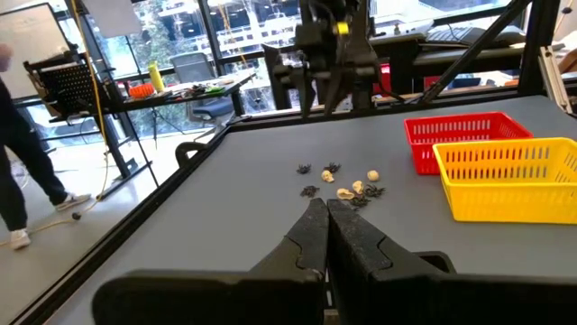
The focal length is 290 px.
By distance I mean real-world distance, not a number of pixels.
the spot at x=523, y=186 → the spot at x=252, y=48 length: 268.9 cm
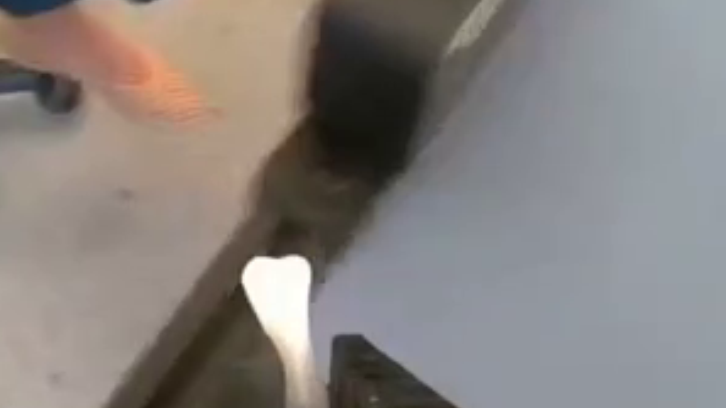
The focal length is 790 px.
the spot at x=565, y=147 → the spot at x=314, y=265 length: 6.5 cm
